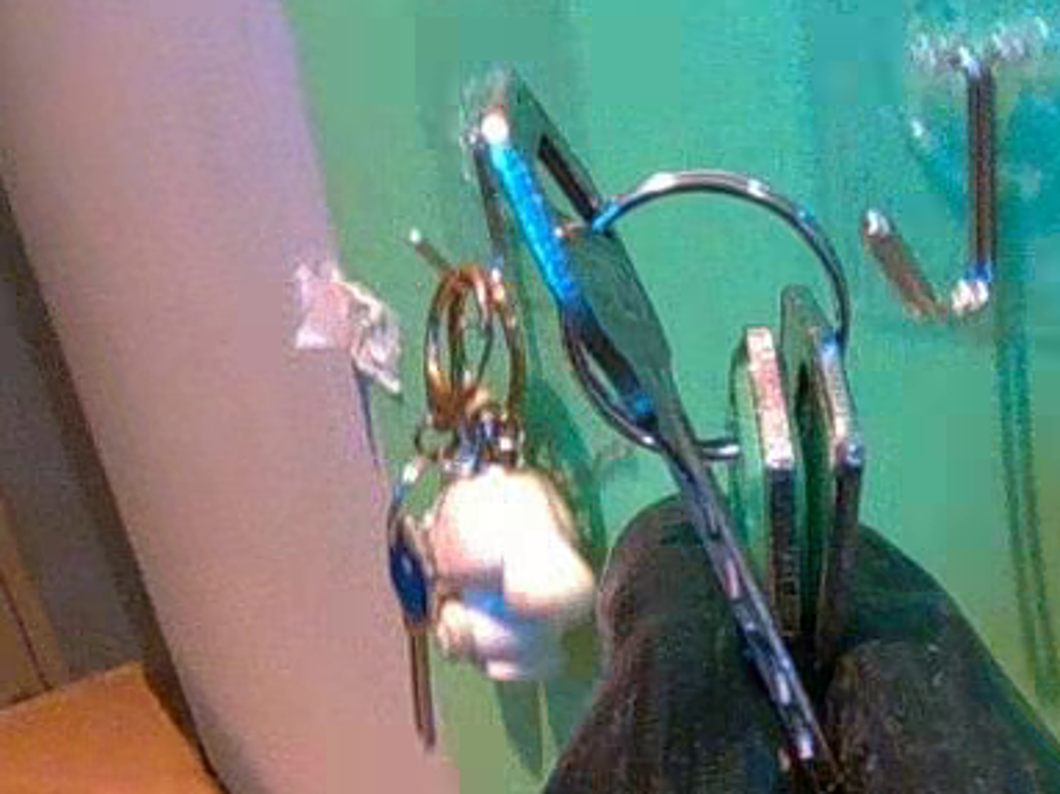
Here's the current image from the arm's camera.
Query: Edge to edge, how wide is the small white charm @ x=518, y=585 in m?
Result: Close to 0.027m.
Query: So how far away from us is the small white charm @ x=518, y=585 in this picture in m?
Result: I'd estimate 0.196m.
Query: what length is the small white charm @ x=518, y=585
Answer in m.
Result: 0.040m.
